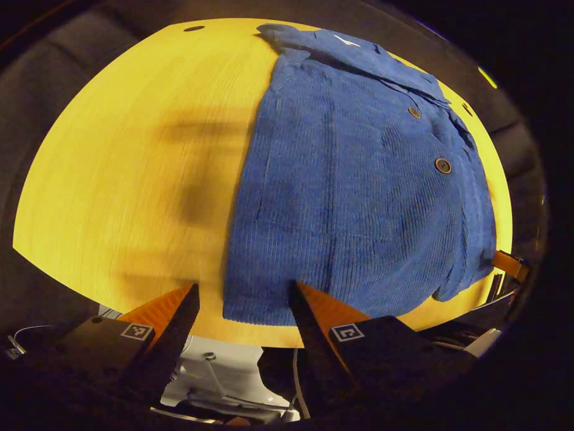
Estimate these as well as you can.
Q: Could you tell me how far apart the surface at [231, 119] and the surface at [309, 256] really are? [centimetres] Format: JSON
A: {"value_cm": 16.6}
Q: How far back from the lens is the surface at [317, 355]? [centimetres] Format: JSON
A: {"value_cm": 8.1}
Q: Find the real distance, not the image one, between the surface at [317, 355] and the surface at [225, 82]. [centimetres] Format: JSON
A: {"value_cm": 30.0}
